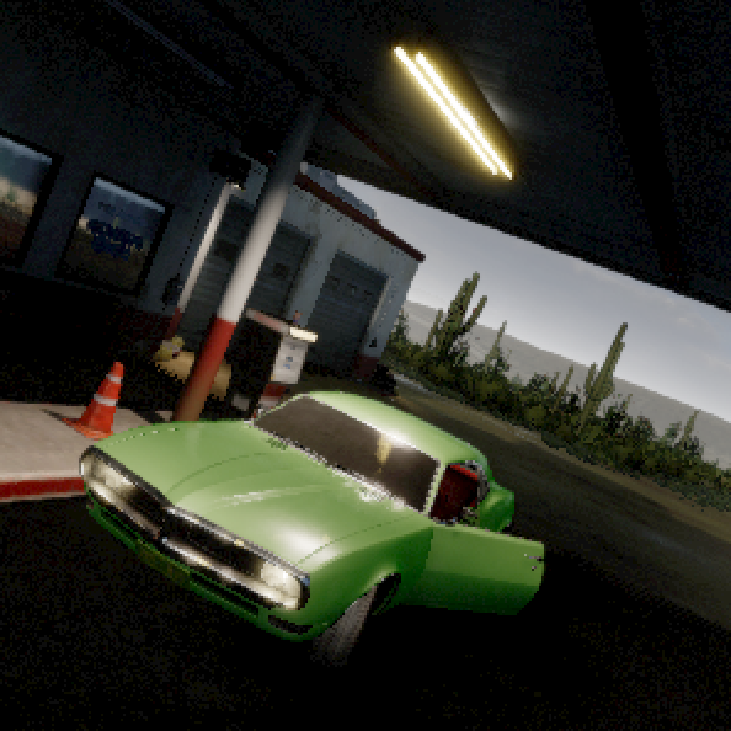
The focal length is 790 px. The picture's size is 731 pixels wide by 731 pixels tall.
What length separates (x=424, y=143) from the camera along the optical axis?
932 cm

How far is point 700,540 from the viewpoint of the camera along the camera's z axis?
20.7 m

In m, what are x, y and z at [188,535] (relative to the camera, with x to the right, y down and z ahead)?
(-1.04, 1.02, 4.76)

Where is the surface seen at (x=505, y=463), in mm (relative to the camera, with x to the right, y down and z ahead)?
(3630, 2523, 19881)

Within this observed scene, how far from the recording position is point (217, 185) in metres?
13.4

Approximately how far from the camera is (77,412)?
315 inches

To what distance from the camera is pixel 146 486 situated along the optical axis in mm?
4781

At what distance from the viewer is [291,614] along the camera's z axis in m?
4.50

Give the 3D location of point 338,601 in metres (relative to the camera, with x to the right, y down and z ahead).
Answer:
(-0.15, 1.41, 4.68)

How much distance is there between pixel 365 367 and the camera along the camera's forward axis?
76.7 ft

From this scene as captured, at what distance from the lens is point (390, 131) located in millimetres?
9447

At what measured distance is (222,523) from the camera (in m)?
4.61
